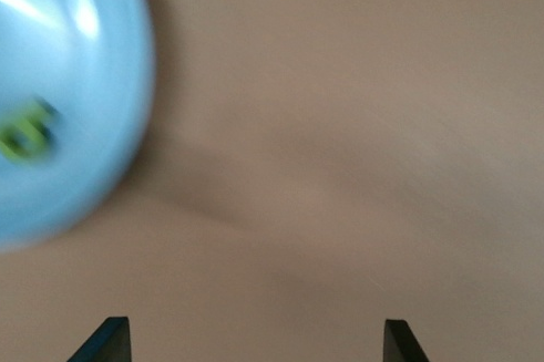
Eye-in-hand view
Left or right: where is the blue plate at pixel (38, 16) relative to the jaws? Left
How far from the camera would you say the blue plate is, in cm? 21.0 cm
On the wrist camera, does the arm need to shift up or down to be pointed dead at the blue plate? Up
